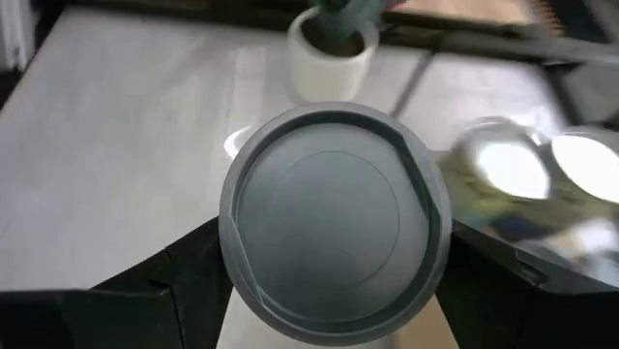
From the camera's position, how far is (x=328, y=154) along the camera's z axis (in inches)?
3.87

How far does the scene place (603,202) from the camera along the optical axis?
0.217 meters

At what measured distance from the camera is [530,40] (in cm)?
52.9

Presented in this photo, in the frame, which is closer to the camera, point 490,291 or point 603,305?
point 603,305

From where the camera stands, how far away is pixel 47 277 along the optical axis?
0.876 feet

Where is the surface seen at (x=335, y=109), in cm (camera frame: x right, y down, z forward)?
(0.9, -1.9, 9.5)

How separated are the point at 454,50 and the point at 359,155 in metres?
0.498

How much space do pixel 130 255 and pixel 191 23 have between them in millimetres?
336

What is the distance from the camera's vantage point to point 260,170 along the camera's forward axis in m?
0.096

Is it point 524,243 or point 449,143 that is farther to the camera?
point 449,143

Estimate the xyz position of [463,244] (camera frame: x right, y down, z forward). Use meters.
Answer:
(0.040, 0.018, 0.080)

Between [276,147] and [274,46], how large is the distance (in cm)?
39.6

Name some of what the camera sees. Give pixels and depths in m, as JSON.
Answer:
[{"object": "can", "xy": [332, 223], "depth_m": 0.096}]

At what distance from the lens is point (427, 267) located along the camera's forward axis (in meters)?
0.089

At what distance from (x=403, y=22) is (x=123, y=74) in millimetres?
422

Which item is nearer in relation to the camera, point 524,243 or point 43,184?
point 524,243

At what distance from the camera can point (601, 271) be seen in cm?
23.8

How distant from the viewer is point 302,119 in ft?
0.315
